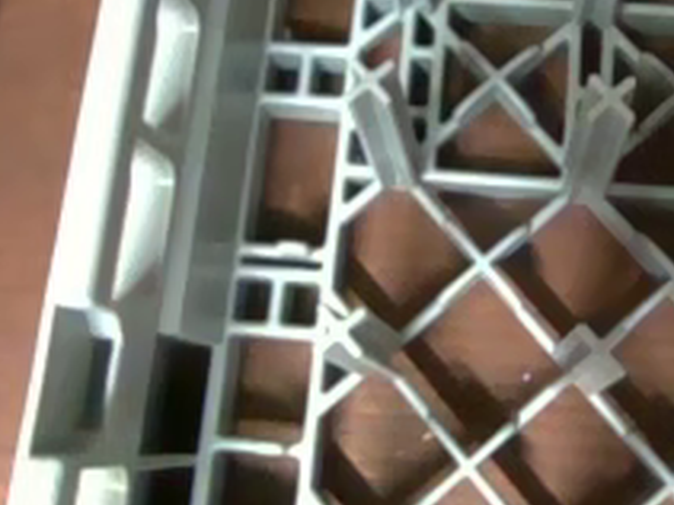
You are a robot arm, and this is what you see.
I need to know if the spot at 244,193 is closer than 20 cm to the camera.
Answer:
No
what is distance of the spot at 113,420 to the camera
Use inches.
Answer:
9.3
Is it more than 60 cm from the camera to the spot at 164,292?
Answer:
No
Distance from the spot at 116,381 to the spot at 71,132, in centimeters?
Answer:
11.9
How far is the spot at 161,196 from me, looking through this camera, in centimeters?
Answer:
25.3
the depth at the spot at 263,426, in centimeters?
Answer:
30.3
